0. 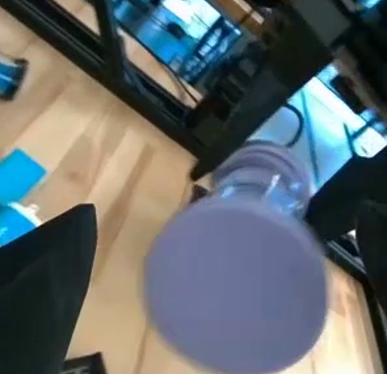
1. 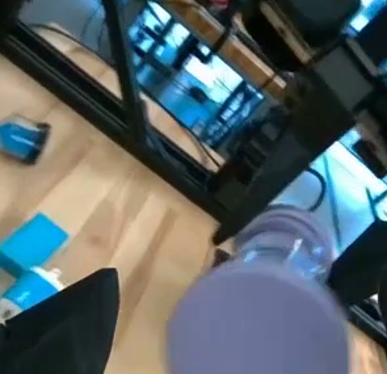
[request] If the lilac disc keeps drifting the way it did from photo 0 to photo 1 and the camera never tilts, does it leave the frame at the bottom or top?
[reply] bottom
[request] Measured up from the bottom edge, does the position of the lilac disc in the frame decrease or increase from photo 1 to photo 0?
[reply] increase
